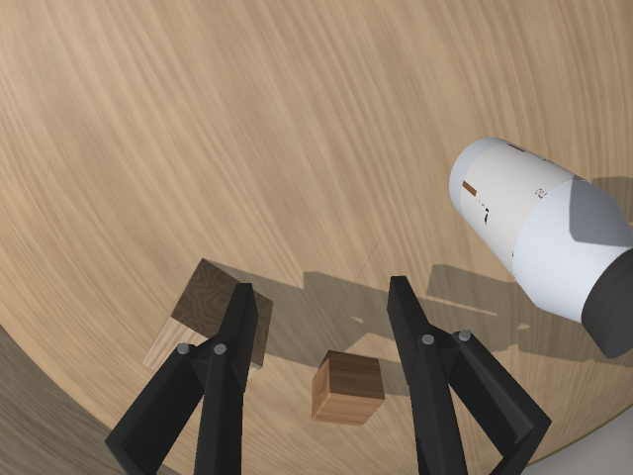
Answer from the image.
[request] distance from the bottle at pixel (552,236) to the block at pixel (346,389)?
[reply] 14.6 cm
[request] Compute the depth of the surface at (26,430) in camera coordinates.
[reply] 29.4 cm
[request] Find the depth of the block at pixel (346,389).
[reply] 17.6 cm
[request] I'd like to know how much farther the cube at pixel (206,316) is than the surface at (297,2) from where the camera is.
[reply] 3.2 cm
